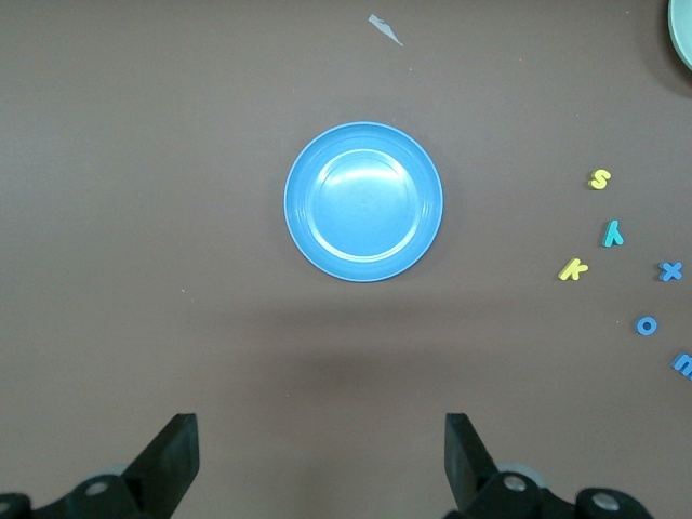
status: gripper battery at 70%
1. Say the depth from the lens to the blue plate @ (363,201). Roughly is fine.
Measured from the camera, the blue plate @ (363,201) is 54 centimeters away.
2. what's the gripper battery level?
The gripper battery is at 70%.
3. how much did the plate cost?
Can't tell from a photo.
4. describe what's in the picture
A blue plate sits on a grey-brown surface with small colourful letters to its right, part of a pale teal round item in the top right corner, and two dark gripper fingers at the bottom.
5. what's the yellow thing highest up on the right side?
It's a small yellow letter S.
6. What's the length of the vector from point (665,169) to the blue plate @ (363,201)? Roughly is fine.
Measured point to point, point (665,169) and the blue plate @ (363,201) are 38 centimeters apart.
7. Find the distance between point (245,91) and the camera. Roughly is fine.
The depth at point (245,91) is 53 centimeters.
